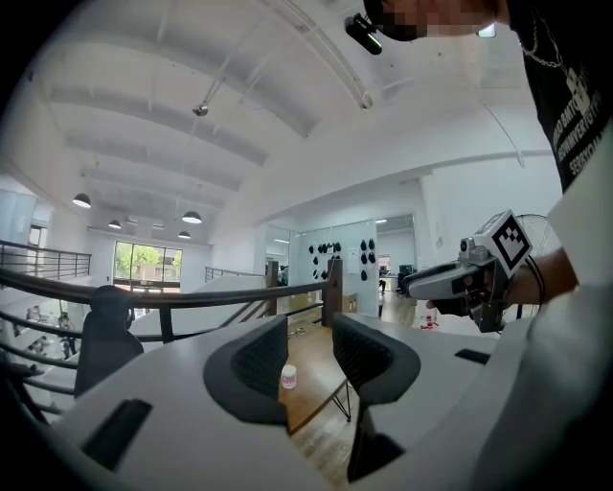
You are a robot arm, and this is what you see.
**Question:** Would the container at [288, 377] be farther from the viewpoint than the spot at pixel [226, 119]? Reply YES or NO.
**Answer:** NO

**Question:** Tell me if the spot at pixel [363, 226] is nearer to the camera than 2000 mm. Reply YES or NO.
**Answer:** NO

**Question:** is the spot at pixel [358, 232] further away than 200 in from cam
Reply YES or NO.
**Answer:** NO

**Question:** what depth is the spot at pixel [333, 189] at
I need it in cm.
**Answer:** 180.9

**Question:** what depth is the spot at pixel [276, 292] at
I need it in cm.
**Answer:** 104.0

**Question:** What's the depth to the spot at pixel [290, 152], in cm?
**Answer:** 257.2

